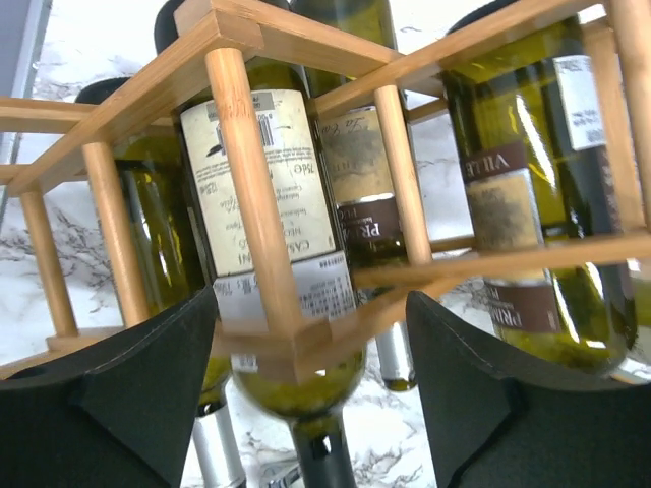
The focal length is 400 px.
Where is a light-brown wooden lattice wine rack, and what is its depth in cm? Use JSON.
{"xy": [225, 33], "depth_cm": 12.5}
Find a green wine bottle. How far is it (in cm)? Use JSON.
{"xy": [310, 406], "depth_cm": 19.6}
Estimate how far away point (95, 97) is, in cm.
22.6
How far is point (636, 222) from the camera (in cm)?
20.3
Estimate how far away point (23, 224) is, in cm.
34.1
